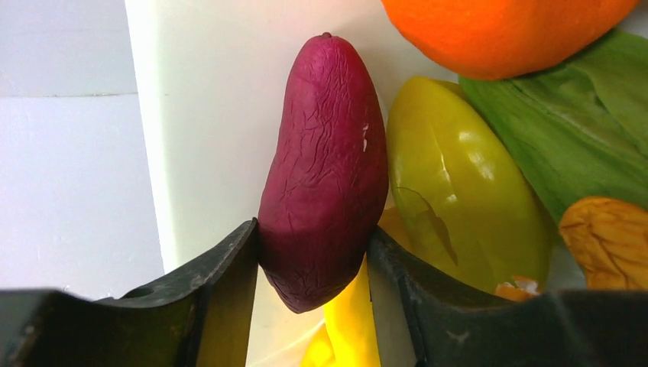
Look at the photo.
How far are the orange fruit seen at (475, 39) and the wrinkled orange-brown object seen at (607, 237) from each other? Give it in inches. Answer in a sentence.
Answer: The distance is about 2.1 inches.
